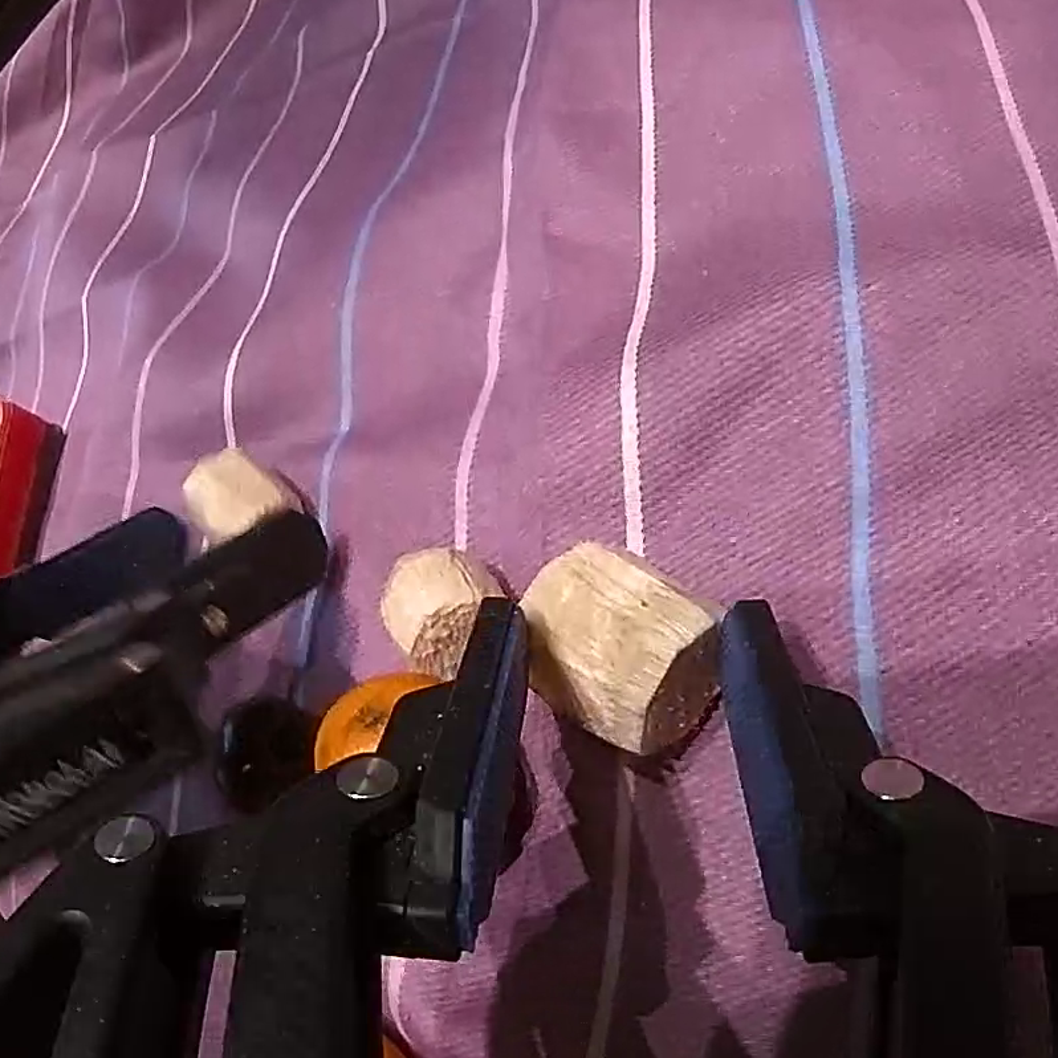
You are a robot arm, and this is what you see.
If the robot picked up the orange fruit at (355, 725), would it need to carry it left or right to reach the beige bread chunk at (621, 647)?
=> Right
Relative to the beige bread chunk, is the purple striped cloth at (981, 180) on the left or the right in the image?
=> Right
Taking the purple striped cloth at (981, 180) as the starting point, is the beige bread chunk up or down in the frame?
=> Down
Within the camera frame, is the orange fruit at (355, 725) situated up or down from the purple striped cloth at (981, 180)?
=> Down
Quick one: the beige bread chunk wider than 1.6 centimetres? Answer yes or no.
=> Yes
